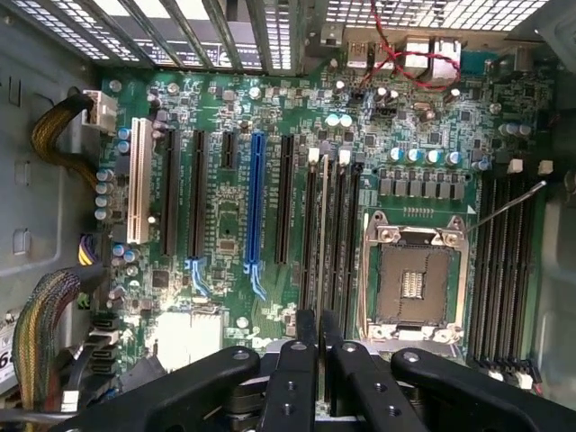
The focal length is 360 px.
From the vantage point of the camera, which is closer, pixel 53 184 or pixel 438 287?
pixel 53 184

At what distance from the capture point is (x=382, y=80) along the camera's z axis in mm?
248

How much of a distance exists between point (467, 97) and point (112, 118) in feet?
0.817

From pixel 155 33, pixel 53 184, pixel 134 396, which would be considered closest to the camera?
pixel 134 396

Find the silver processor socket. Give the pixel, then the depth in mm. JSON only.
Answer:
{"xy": [416, 275], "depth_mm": 254}

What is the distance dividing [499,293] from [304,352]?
211mm

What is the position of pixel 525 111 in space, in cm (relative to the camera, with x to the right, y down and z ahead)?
(16.9, -7.8, 24.9)

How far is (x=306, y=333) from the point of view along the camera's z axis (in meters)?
0.125

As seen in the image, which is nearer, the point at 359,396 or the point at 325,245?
the point at 359,396

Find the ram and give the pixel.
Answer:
[321, 238]

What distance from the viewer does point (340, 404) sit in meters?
0.100

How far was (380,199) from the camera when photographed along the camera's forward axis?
25.2 cm

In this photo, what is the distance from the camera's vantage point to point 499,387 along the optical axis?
0.280 feet

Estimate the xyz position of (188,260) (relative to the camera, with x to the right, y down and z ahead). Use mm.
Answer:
(-67, 27, 241)

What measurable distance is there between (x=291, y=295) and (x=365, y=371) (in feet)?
0.538

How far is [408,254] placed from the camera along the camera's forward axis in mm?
252

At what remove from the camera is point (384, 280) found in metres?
0.254

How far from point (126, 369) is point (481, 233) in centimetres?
27.5

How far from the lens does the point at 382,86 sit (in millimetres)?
239
